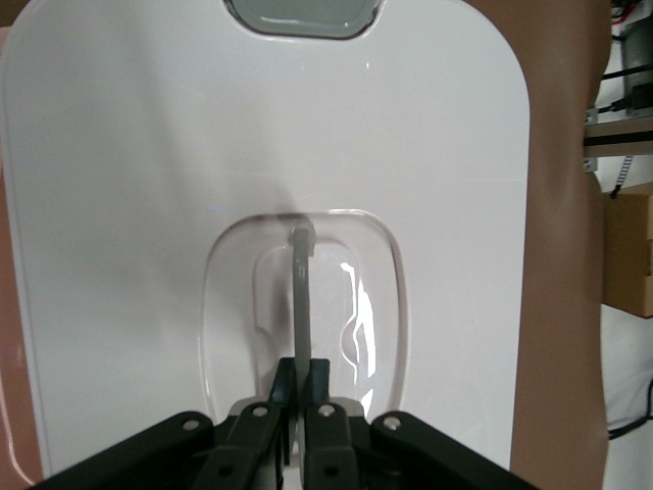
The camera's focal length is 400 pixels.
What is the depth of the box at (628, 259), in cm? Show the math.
True size ≈ 17.0 cm
Edge pixels: (628, 188), (628, 311)
Apparent size = 311 - 188 = 123 px
Depth = focal length * true size / apparent size = 400 * 17.0 / 123 = 55.3 cm
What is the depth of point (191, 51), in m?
0.185
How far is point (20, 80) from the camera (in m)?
0.162
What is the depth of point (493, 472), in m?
0.092
